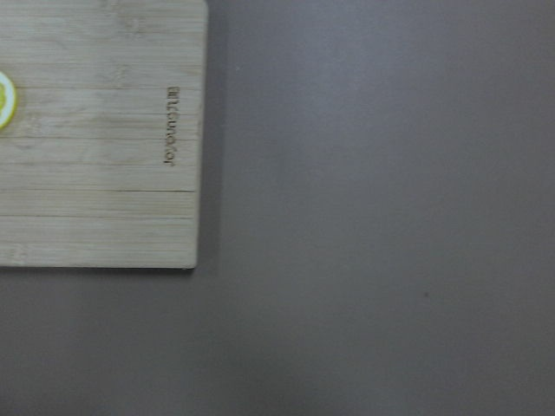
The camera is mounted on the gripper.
[request] What's the depth of the spot at pixel column 439, row 137 in this frame (inches)? Roughly is fine.
[reply] Around 14 inches.
[request] Report the depth value at the spot at pixel column 305, row 301. (Unit: inches) Roughly is fine.
[reply] Around 13 inches.
[request] If you stretched a string from the spot at pixel column 499, row 55 straight to the spot at pixel column 454, row 168, how long would it be (inches)? Roughly is fine.
[reply] Around 5 inches.
[request] Estimate, in the real 3D scene, the distance from the spot at pixel column 386, row 149 to the spot at pixel column 305, row 301. (Unit: inches) Roughly is fine.
[reply] Around 6 inches.
[request] At what distance from the camera does the spot at pixel column 499, row 55 appear (inches)? Roughly is fine.
[reply] Around 15 inches.
